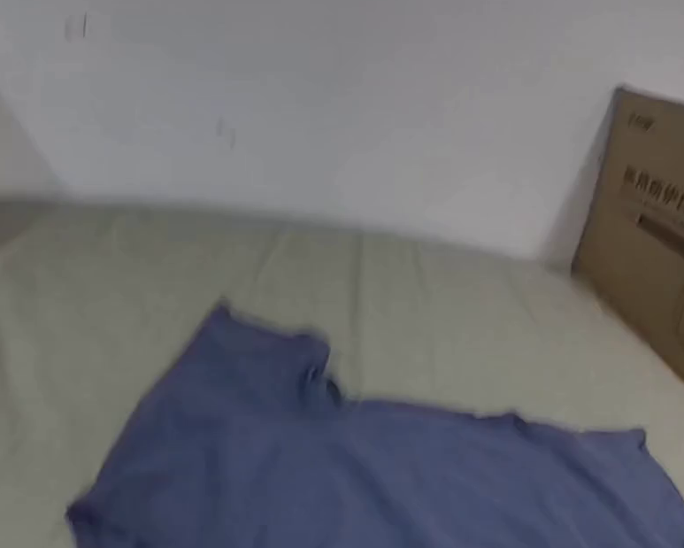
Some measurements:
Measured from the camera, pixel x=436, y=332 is 72 cm away.
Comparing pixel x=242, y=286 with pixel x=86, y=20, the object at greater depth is pixel x=86, y=20.
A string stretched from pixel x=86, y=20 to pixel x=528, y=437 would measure 107 cm.
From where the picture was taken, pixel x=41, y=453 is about 34 cm away.
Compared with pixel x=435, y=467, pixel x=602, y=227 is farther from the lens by 76 cm.
